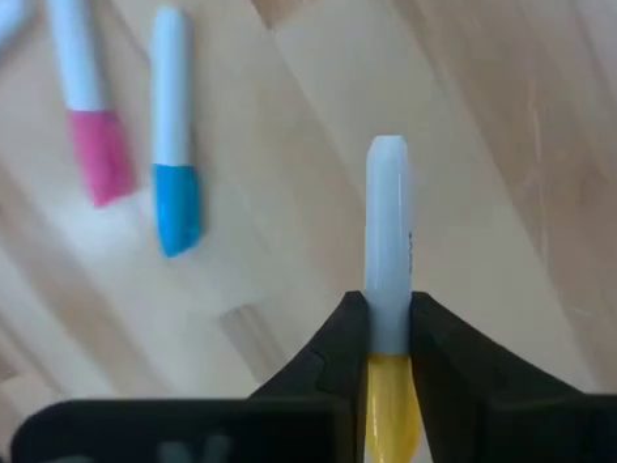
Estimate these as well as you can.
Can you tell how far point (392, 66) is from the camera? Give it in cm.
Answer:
12.3cm
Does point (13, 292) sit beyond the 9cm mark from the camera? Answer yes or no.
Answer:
yes
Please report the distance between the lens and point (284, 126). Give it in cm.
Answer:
14.2cm
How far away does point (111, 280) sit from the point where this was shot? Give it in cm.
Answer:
19.7cm
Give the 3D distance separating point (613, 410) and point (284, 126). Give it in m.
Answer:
0.124m
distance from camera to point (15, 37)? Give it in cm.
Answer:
16.5cm
